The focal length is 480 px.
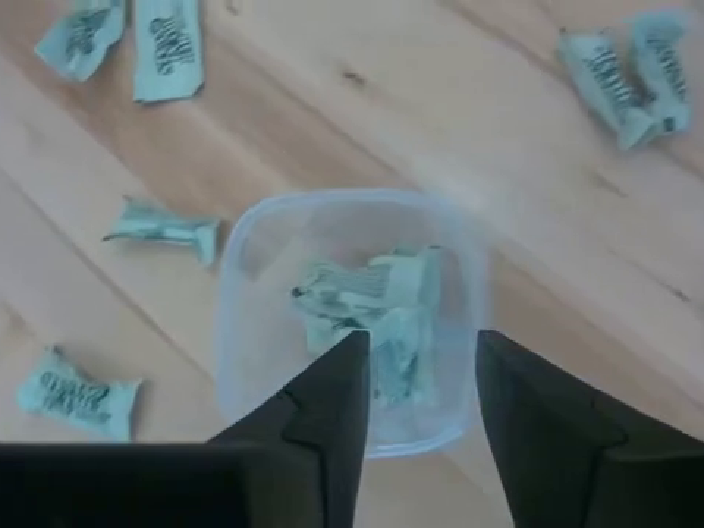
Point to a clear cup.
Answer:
[346,317]

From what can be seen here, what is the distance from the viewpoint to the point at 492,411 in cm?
9.3

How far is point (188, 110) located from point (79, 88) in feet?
0.208

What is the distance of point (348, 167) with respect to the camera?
8.63 inches

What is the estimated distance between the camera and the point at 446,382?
191mm

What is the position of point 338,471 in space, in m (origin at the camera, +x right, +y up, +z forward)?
(-0.002, -0.030, 0.070)

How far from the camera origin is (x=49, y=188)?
0.247 m

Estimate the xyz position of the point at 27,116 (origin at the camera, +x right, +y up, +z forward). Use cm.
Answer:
(-16.8, 7.7, 25.6)

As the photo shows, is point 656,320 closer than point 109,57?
Yes

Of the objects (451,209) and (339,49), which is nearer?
(451,209)

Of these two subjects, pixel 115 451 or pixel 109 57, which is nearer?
pixel 115 451

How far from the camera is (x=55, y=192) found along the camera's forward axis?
24.5 cm

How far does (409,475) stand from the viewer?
19.3 centimetres

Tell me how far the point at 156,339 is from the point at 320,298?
0.277 ft

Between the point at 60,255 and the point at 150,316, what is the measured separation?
5.8 cm

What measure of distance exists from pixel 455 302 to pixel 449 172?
0.058m

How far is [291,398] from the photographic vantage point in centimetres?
7.2

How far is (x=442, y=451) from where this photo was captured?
0.193 m
